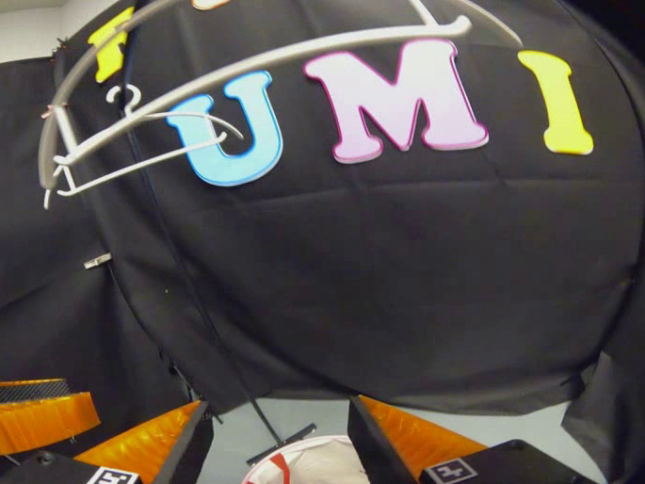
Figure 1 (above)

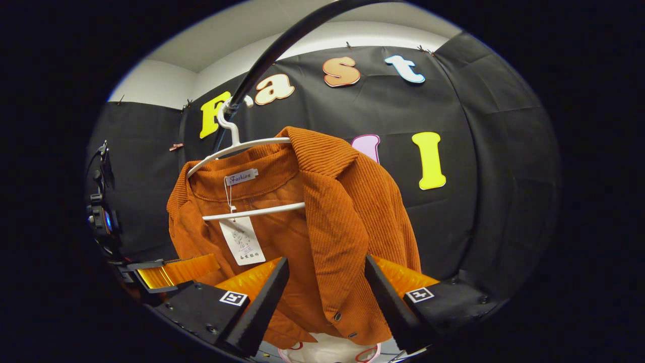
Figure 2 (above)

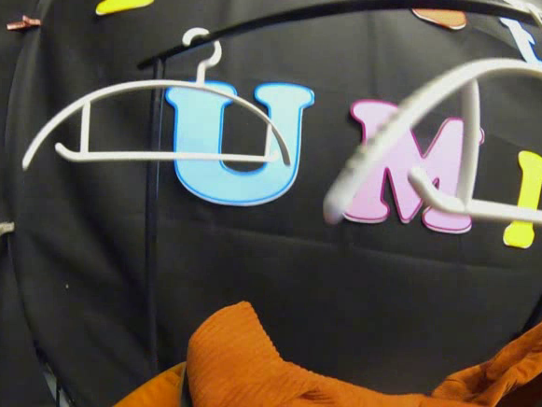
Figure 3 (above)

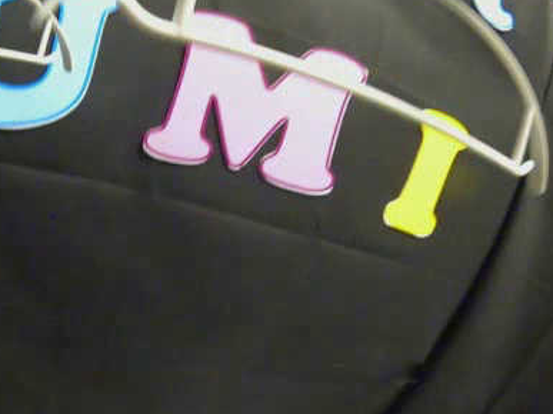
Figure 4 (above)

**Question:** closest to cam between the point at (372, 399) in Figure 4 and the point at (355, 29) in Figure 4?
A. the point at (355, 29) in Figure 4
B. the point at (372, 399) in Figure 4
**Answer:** A

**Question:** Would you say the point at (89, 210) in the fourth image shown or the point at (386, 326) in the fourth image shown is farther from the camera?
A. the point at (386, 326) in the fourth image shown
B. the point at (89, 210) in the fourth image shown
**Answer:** A

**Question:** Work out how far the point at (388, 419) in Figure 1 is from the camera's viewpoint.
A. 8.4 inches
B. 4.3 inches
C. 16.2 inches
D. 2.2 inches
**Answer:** B

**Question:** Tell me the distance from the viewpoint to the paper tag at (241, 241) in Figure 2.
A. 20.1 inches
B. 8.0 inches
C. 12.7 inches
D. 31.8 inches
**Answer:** B

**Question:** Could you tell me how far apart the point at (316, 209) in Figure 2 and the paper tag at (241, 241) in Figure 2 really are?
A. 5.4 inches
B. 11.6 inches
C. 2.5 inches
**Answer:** A

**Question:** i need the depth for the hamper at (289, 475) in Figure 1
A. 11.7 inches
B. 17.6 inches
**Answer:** B

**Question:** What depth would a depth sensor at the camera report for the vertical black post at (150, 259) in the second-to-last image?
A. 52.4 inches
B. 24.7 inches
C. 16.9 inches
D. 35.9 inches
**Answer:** C

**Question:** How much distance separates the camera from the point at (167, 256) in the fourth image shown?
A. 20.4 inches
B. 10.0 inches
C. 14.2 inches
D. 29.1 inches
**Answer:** D

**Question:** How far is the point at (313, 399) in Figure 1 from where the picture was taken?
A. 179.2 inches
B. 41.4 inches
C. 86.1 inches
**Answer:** B

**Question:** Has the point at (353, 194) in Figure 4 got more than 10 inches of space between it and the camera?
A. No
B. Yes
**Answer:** B

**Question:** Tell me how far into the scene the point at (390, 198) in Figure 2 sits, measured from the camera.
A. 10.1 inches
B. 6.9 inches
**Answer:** B

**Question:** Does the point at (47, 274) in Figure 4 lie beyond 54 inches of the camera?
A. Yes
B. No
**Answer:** B

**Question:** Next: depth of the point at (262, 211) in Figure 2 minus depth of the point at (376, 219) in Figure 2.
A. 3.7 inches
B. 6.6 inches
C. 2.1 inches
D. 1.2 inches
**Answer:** D

